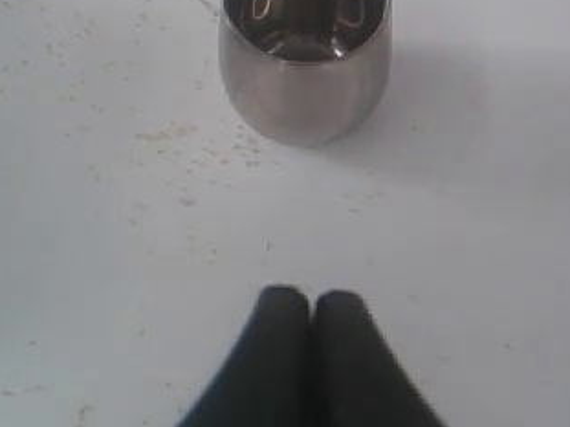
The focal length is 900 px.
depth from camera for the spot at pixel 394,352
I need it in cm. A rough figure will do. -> Looks like 37 centimetres.
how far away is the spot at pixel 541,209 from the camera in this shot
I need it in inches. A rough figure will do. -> About 16 inches.
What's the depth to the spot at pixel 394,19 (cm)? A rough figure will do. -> It's roughly 44 centimetres from the lens.
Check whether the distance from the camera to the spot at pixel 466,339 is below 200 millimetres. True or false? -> false
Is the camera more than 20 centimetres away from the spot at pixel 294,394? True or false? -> false
